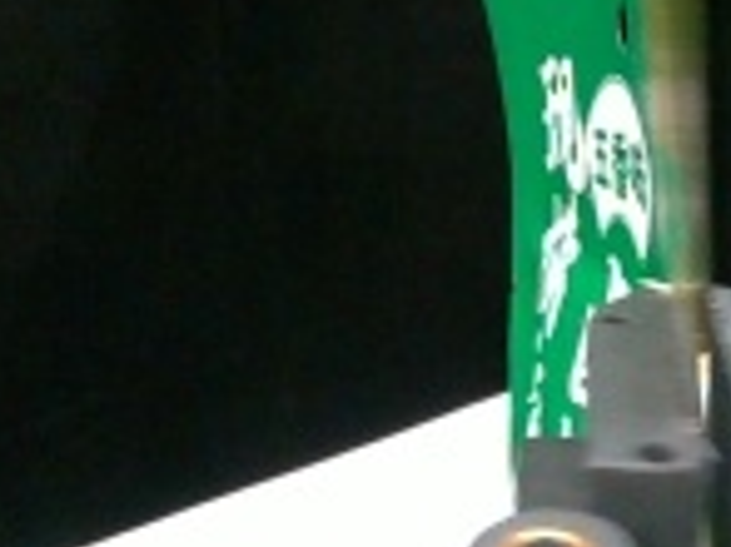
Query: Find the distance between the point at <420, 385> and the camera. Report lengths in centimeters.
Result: around 137.7 centimeters
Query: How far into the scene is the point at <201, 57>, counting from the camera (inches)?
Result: around 47.2 inches
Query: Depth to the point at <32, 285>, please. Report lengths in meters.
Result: around 1.179 meters
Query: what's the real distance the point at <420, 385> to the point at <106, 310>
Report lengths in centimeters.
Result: around 38.6 centimeters
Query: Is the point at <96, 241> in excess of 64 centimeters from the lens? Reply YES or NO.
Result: YES
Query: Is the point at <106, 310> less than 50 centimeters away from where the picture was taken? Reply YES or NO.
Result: NO
